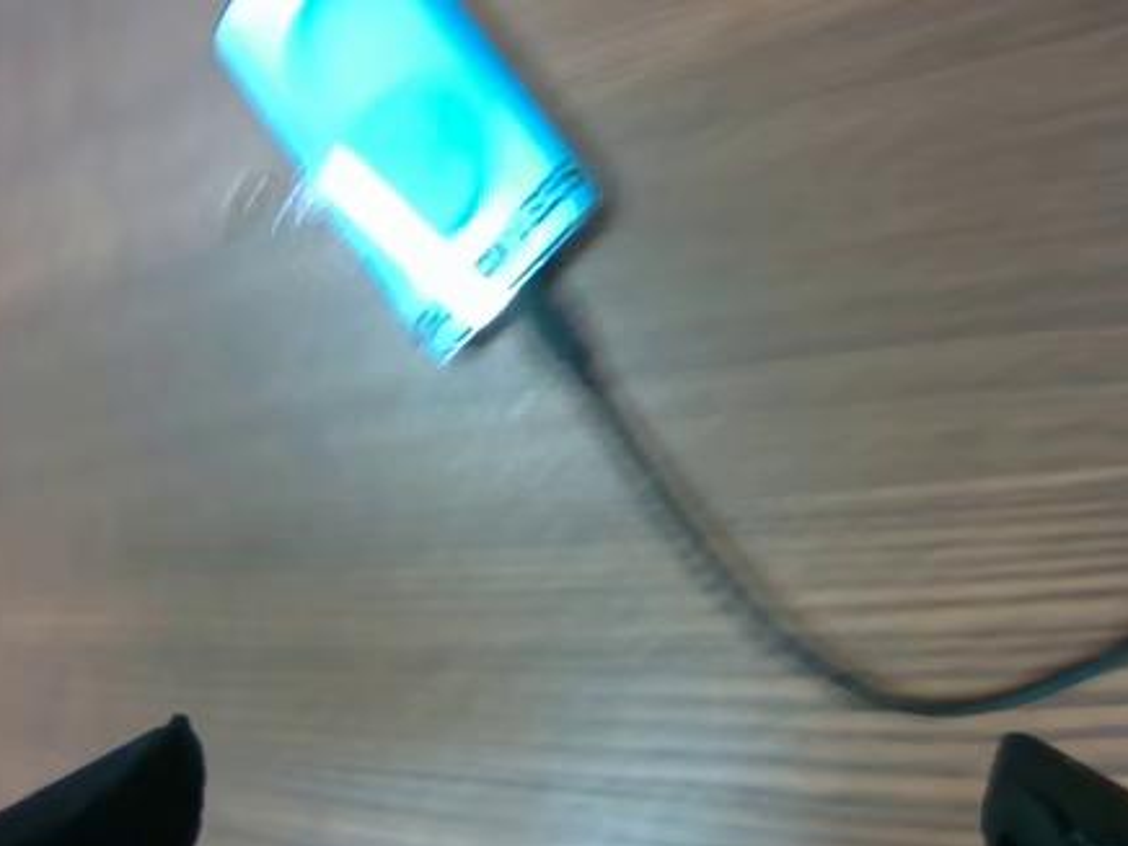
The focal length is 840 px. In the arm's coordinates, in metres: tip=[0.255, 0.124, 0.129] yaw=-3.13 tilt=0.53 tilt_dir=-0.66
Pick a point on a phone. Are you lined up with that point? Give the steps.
Phone: at (451, 182)
Spot straight below the gripper: (816, 544)
Gap right in the image ≈ -0.109 m
Gap up in the image ≈ 0.100 m
Image right, in the arm's axes = (cos(yaw), sin(yaw)) = (cos(-3.13), sin(-3.13)) = (-1.000, -0.012)
Image up, in the arm's axes = (-sin(yaw), cos(yaw)) = (0.012, -1.000)
Move = gap right × image right + gap up × image up = -0.109 × (-1.000, -0.012) + 0.100 × (0.012, -1.000) = (0.110, -0.099) m
Target = tip + move = (0.255, 0.124) + (0.110, -0.099) = (0.365, 0.025) m
Distance to move = √(0.110² + (-0.099)²) = 0.148 m
Lined up (within 0.02 m)? 0.148 ≥ 0.02, so no
